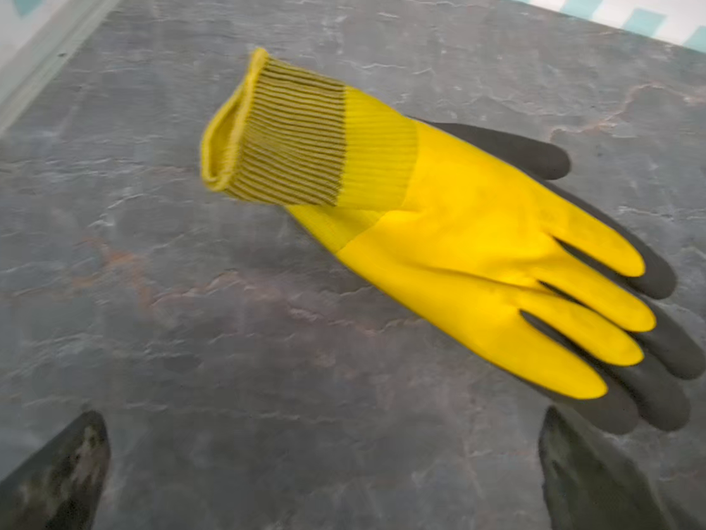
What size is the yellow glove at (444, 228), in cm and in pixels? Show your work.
Physical size ≈ 22.8 cm
Edge pixels: (229, 100), (689, 374)
Size in the image = √((689 - 229)² + (374 - 100)²) = 535 px
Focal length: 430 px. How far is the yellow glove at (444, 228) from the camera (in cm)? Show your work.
Depth = focal length · physical size / size in the image = 430 · 22.8 / 535 = 18.3 cm
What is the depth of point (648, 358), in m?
0.169
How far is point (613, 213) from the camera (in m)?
0.241
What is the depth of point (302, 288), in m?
0.188
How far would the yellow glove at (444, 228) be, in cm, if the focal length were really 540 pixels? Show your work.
Depth = focal length · physical size / size in the image = 540 · 22.8 / 535 = 23.0 cm
